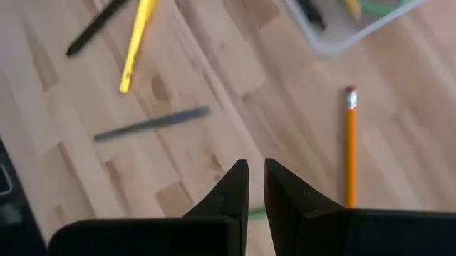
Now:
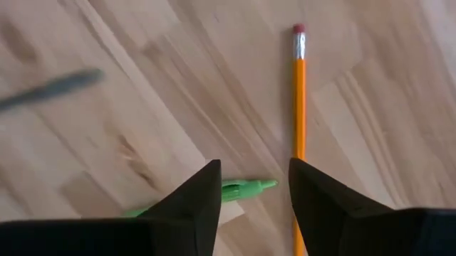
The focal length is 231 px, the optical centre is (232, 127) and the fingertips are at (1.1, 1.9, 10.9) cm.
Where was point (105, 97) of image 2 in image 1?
[208, 127]
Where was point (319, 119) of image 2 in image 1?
[366, 153]
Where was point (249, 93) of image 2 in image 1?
[312, 130]
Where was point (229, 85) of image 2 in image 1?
[299, 124]
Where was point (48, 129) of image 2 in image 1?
[162, 147]
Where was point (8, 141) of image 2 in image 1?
[132, 154]
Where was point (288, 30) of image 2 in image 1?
[343, 90]
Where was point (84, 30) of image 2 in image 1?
[204, 83]
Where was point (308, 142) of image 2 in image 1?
[358, 169]
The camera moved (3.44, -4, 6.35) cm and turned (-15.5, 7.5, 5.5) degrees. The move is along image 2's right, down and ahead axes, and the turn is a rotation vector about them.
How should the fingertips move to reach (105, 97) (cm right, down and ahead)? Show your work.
Same point in image 1: (208, 127)
Lens distortion: small
Corrected for the turn = (208, 127) rotated by (15.5, -7.5, -5.5) degrees = (172, 66)
Parallax in x = 172 - 105 = 67 px
Pixels from centre = 172 - 232 = -60 px
Depth = (focal length * move right - pixels from centre * move ahead) / parallax = (231 * 3.44 - (-60) * 6.35) / 67 = (794.64 - (-381)) / 67 = 1175.64 / 67 = 17.5 cm
Right of the camera = (x - centre x) * depth / focal length = (105 - 232) * 17.5 / 231 = -9.6 cm
Down from the camera = (y - centre y) * depth / focal length = (97 - 127) * 17.5 / 231 = -2.3 cm
From the fingertips = (right, down, depth) - fingertips = (-9.6, -2.3, 17.5) - (1.1, 1.9, 10.9) = (-10.7, -4.2, 6.6) cm
Between the fingers? no
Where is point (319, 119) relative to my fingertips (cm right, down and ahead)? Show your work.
Same point in image 1: (366, 153)
Lens distortion: small
Corrected for the turn = (366, 153) rotated by (15.5, -7.5, -5.5) degrees = (328, 79)
Parallax in y = 79 - 119 = -40 px
Pixels from centre = 79 - 127 = -48 px
Depth = (focal length * move down - pixels from centre * move ahead) / parallax = (231 * (-4) - (-48) * 6.35) / (-40) = (-924 - (-304.8)) / (-40) = -619.2 / (-40) = 15.5 cm
Right of the camera = (x - centre x) * depth / focal length = (319 - 232) * 15.5 / 231 = 5.8 cm
Down from the camera = (y - centre y) * depth / focal length = (119 - 127) * 15.5 / 231 = -0.5 cm
From the fingertips = (right, down, depth) - fingertips = (5.8, -0.5, 15.5) - (1.1, 1.9, 10.9) = (4.7, -2.4, 4.6) cm
Between the fingers? no
